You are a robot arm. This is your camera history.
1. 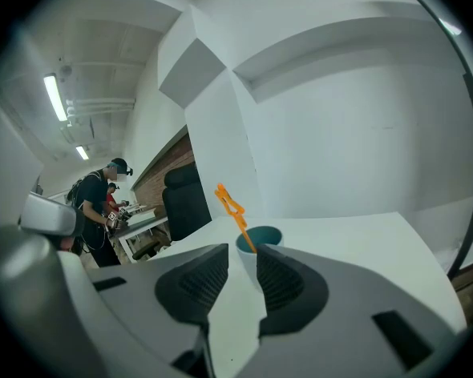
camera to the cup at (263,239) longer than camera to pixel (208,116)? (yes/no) no
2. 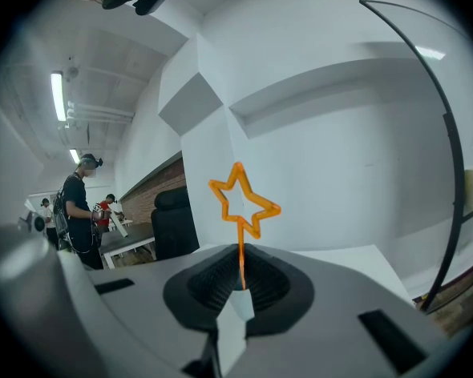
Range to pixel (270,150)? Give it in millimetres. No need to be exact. 614
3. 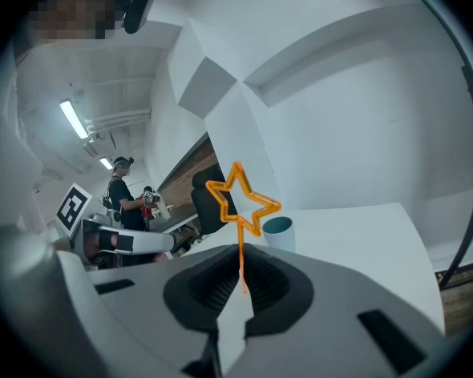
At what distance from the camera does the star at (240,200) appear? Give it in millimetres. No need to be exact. 816
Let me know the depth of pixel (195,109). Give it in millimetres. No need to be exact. 710
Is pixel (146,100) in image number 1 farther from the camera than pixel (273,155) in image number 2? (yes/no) yes
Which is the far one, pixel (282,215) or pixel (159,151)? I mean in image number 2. pixel (159,151)
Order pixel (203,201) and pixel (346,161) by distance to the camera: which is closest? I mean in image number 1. pixel (346,161)
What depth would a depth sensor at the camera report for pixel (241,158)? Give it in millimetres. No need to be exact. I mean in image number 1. 502
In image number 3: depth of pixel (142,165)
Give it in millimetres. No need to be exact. 4073
